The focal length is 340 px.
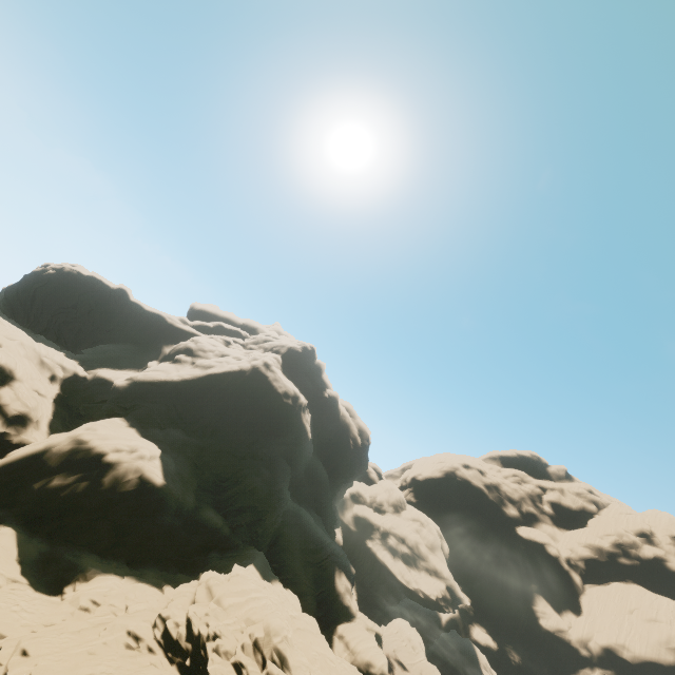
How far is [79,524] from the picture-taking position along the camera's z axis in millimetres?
23891

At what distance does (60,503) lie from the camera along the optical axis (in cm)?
2364

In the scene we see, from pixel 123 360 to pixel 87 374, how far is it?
6097mm

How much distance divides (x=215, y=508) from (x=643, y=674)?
4027 inches

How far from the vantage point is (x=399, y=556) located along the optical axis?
75.3 metres

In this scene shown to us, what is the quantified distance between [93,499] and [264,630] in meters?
15.0

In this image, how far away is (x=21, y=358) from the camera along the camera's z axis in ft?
94.9

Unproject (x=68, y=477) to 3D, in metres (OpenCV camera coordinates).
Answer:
(-19.75, 10.24, 24.73)

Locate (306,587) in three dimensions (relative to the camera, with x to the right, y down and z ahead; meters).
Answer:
(-3.60, 28.95, 39.00)

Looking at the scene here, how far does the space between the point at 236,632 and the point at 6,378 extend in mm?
25550

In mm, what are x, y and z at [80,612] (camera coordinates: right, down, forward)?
(-14422, 15429, 18953)

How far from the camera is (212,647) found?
18.8 m

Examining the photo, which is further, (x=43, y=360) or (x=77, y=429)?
(x=43, y=360)

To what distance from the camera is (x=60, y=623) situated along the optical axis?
1775cm

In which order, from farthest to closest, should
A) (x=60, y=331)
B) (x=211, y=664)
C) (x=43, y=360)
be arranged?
(x=60, y=331)
(x=43, y=360)
(x=211, y=664)

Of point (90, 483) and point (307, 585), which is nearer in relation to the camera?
point (90, 483)

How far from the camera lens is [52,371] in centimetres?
3275

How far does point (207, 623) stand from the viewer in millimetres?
19969

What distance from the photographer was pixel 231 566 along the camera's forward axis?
2866 cm

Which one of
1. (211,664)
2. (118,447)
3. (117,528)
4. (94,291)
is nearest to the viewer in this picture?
(211,664)

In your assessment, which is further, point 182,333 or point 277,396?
point 182,333

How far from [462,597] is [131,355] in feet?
253

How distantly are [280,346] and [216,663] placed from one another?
43.0 m
